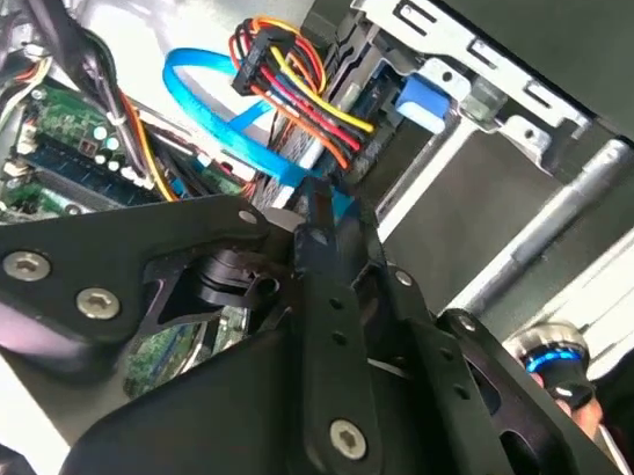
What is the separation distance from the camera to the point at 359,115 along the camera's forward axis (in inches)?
6.48

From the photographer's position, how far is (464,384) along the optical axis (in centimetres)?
8.6

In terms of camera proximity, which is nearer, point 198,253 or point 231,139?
point 198,253

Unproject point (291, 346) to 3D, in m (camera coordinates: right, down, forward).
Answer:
(-0.005, 0.019, 0.082)

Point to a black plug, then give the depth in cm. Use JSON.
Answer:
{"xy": [260, 59], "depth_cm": 15.2}

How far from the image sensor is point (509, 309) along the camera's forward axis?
0.586 feet

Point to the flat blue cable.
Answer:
(204, 114)

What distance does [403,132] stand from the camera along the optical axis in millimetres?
163

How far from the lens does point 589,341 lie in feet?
1.426

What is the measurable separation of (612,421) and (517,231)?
0.787 m

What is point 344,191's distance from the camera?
6.80 inches

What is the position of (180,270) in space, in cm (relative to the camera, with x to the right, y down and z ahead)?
(-2.8, 0.7, 9.2)

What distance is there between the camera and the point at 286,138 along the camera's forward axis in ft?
0.748

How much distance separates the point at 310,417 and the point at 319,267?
0.153 ft

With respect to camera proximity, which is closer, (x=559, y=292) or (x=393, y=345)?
(x=393, y=345)

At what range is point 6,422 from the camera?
0.221 ft

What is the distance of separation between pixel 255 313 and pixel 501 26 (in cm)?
10.1

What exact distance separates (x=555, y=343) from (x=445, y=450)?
39.2 centimetres

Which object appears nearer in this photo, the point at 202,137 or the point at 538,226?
the point at 538,226
